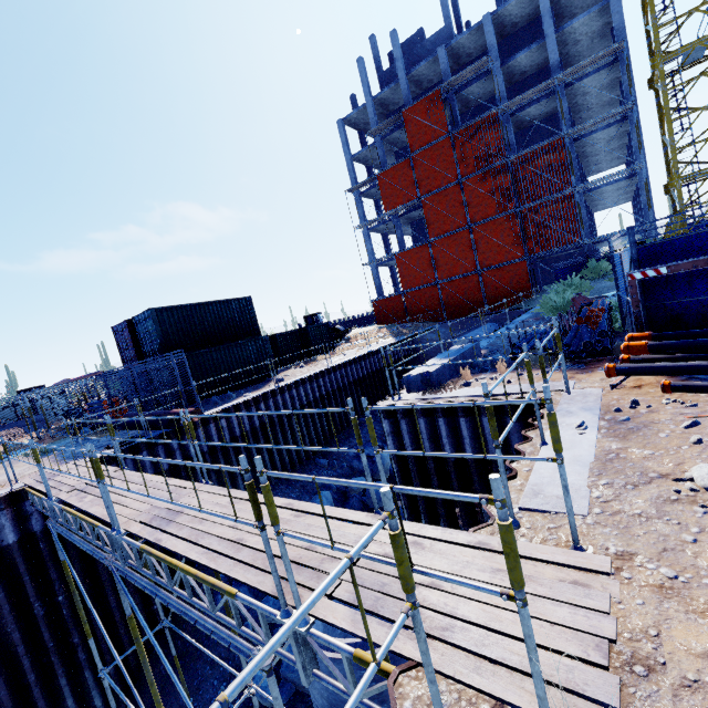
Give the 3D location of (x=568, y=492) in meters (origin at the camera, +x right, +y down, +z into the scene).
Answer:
(1.71, 1.11, 2.83)

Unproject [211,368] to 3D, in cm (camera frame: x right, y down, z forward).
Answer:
(-730, 77, 1819)

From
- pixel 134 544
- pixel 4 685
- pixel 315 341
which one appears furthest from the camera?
pixel 315 341

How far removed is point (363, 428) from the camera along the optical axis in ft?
66.3

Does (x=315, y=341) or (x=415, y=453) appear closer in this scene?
(x=415, y=453)

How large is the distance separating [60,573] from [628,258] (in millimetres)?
16598

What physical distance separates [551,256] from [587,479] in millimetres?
32048

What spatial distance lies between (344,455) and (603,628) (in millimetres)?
16475

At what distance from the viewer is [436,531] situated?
3525mm

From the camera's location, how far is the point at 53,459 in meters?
12.3

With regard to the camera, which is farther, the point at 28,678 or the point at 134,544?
the point at 28,678

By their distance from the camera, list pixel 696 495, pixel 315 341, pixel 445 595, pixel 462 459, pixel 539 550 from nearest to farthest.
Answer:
pixel 445 595
pixel 539 550
pixel 696 495
pixel 462 459
pixel 315 341

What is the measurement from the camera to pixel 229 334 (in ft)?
68.0

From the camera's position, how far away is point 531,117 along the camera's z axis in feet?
101

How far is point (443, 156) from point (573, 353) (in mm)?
28631

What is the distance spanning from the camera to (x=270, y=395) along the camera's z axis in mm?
16328

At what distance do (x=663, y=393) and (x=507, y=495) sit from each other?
4021 millimetres

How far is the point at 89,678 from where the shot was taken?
10031 mm

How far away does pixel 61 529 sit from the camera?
24.6 ft

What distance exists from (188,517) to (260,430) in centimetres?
1058

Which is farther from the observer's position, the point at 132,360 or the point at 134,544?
the point at 132,360

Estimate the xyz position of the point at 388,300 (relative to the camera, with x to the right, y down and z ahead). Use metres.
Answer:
(3.72, -5.72, 37.75)

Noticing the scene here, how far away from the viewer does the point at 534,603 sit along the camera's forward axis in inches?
97.3
